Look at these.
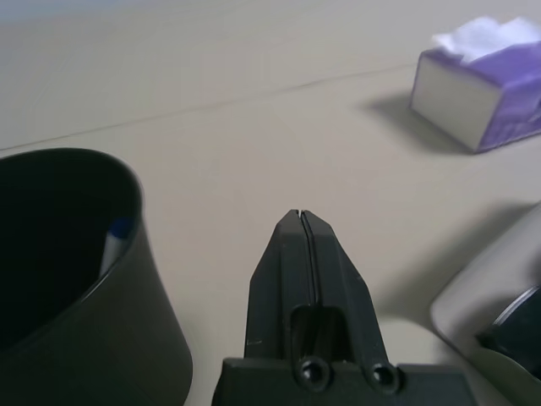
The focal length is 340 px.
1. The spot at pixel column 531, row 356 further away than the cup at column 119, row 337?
Yep
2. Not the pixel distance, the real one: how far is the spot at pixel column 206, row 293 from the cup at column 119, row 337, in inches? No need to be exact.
5
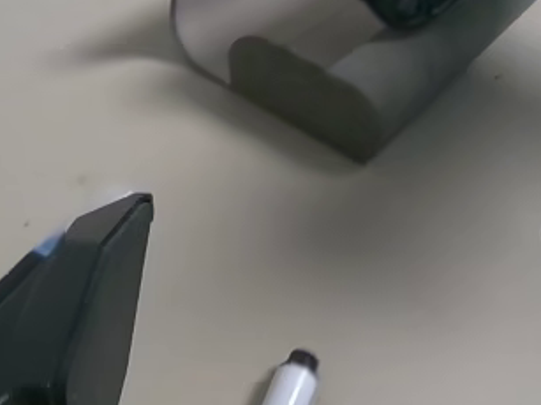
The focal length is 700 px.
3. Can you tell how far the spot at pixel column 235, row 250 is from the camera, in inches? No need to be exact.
8
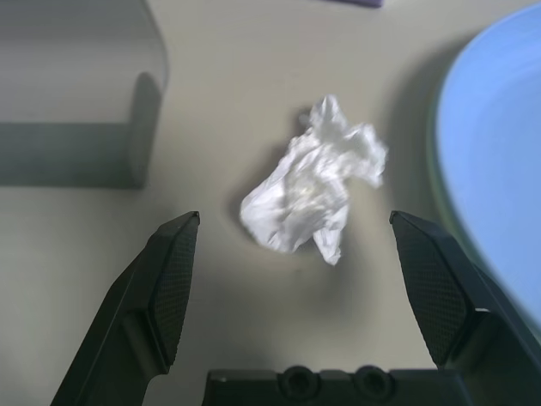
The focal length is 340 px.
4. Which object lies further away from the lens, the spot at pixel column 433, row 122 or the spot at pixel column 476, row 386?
spot at pixel column 433, row 122
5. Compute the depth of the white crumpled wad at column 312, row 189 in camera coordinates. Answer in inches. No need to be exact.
6
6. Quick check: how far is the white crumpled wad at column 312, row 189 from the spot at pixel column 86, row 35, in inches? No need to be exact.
7
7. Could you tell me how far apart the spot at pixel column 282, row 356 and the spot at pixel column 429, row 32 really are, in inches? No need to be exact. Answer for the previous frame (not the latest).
5
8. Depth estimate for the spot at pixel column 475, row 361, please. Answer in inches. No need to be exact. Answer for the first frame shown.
7
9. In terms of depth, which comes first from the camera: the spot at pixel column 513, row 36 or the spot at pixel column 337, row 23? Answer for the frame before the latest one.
spot at pixel column 337, row 23
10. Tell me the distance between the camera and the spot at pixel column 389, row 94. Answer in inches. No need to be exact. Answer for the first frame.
15
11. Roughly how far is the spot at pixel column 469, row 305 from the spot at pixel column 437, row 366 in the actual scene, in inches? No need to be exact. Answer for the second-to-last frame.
1
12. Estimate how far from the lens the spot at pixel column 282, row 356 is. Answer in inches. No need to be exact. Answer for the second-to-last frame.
7
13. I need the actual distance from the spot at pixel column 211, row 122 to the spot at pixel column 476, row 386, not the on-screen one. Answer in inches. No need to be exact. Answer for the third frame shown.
6
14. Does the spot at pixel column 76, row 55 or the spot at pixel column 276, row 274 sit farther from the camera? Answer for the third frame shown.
spot at pixel column 76, row 55
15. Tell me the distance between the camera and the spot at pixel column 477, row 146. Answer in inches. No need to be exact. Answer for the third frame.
6
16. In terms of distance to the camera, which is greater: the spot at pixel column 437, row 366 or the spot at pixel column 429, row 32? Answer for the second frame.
spot at pixel column 429, row 32
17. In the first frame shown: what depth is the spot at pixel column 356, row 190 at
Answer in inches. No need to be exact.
11
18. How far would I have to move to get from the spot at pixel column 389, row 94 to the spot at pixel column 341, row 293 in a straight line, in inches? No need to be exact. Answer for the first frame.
14
